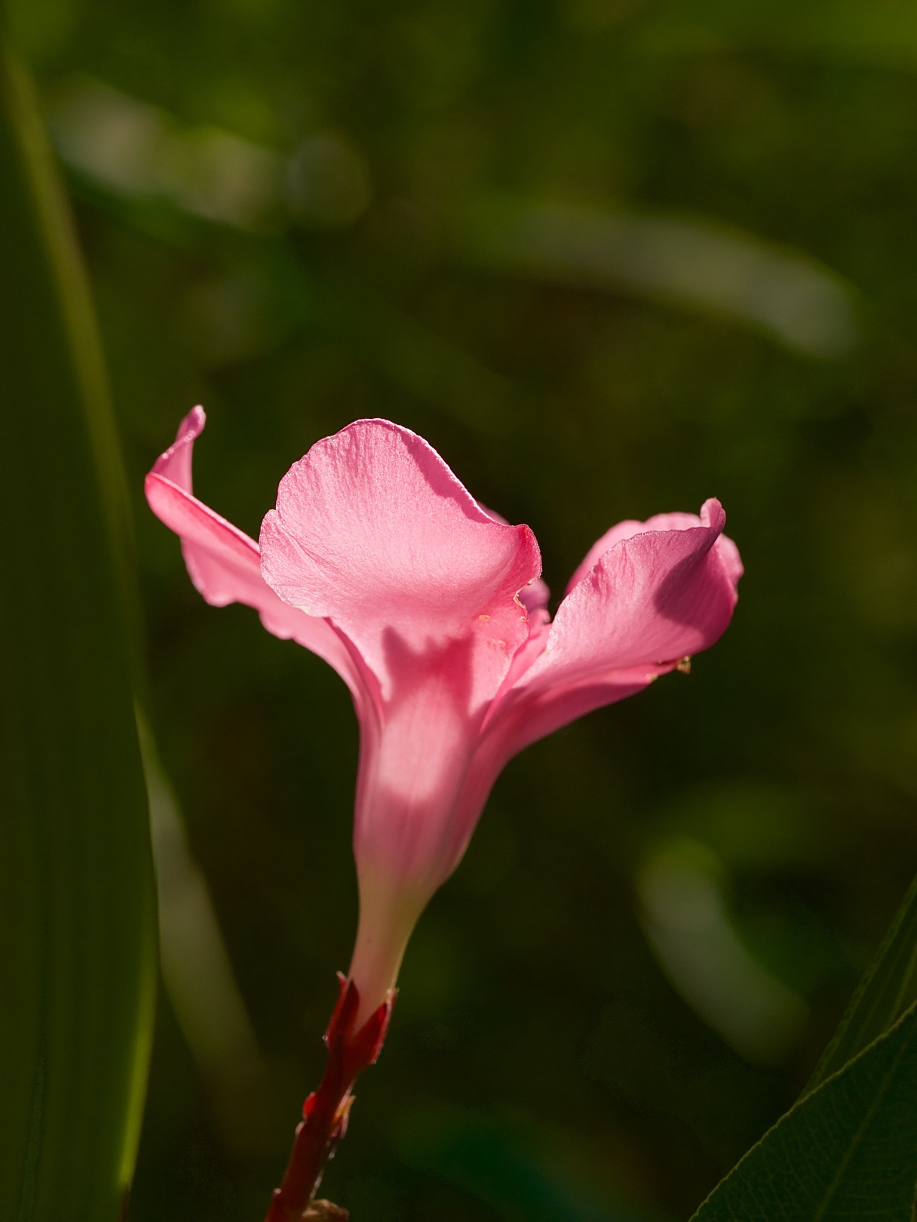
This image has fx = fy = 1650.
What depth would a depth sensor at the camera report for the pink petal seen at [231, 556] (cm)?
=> Roughly 11.4 cm from the viewpoint.
